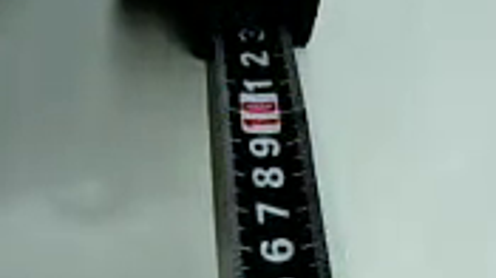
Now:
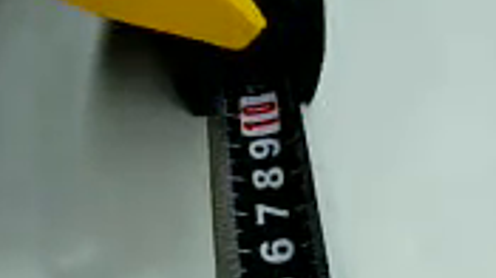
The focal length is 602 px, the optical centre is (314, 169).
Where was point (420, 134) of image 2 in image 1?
[417, 82]
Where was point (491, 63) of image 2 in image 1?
[484, 19]
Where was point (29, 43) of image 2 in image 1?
[40, 6]
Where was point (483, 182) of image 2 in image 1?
[477, 126]
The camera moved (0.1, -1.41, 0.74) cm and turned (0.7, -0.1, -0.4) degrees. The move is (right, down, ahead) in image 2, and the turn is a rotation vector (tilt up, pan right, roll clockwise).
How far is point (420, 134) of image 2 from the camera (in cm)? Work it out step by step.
Same point in image 1: (417, 82)
Lens distortion: small
With the camera's turn undone = (417, 82) rotated by (-0.7, 0.1, 0.4) degrees = (418, 90)
Parallax in y = 90 - 134 = -44 px
Pixels from centre = 90 - 169 = -79 px
Depth = (focal length * move down - pixels from centre * move ahead) / parallax = (602 * (-1.41) - (-79) * 0.74) / (-44) = (-848.82 - (-58.46)) / (-44) = -790.36 / (-44) = 18.0 cm
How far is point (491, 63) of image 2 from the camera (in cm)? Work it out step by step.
Same point in image 1: (484, 19)
Lens distortion: too large to triangulate
Depth ~ 18.8 cm
